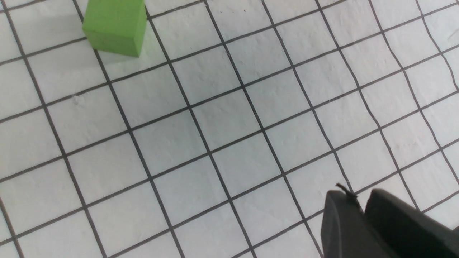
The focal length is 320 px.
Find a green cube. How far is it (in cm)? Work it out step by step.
Location: (115, 17)
Opposite edges: (84, 18), (144, 29)
Apparent span = √((144 - 84)² + (29 - 18)²) = 61 px
True span ≈ 4.0 cm
Distance from the camera = focal length × true span / apparent span = 320 × 4.0 / 61 = 21.0 cm
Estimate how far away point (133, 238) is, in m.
0.226
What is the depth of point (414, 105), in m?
0.284
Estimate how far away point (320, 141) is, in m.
0.263
